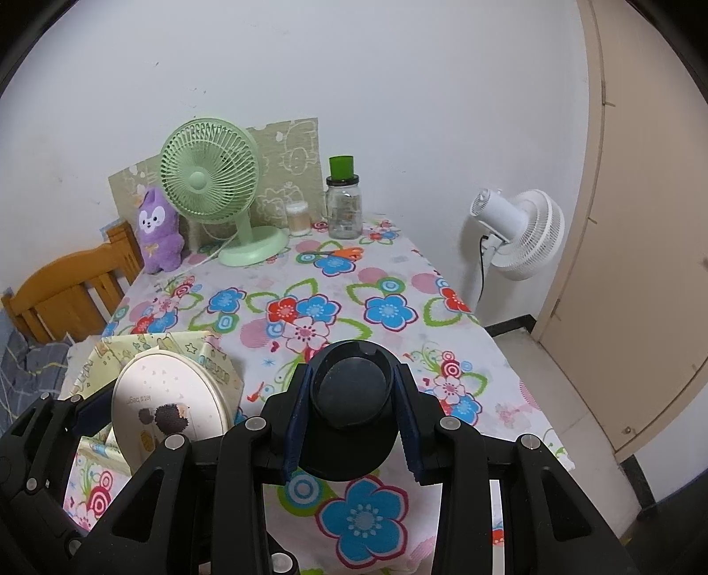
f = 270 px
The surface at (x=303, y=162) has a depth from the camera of 61 centimetres.
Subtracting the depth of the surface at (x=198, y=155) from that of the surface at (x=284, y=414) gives -28 centimetres.
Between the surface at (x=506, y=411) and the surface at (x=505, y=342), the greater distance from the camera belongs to the surface at (x=505, y=342).
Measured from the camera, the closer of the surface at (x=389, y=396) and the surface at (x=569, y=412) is the surface at (x=389, y=396).
